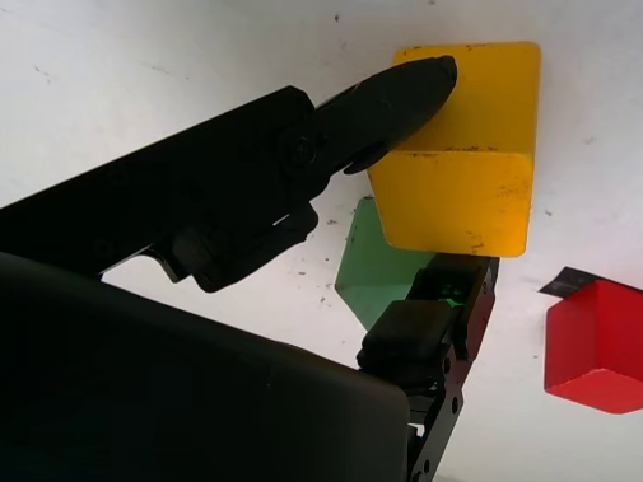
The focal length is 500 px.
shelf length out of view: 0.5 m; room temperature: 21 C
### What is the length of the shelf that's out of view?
The shelf is 0.5 m long.

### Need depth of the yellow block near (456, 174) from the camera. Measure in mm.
The yellow block near (456, 174) sits about 140 millimetres away.

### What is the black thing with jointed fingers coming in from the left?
It is a robot gripper.

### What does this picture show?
A black robot gripper is reaching over a white, speckled surface with yellow, green and red blocks on it.

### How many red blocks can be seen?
There is one red block.

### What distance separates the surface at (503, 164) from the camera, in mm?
Somewhere near 132 millimetres.

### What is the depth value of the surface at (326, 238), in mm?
Roughly 276 millimetres.

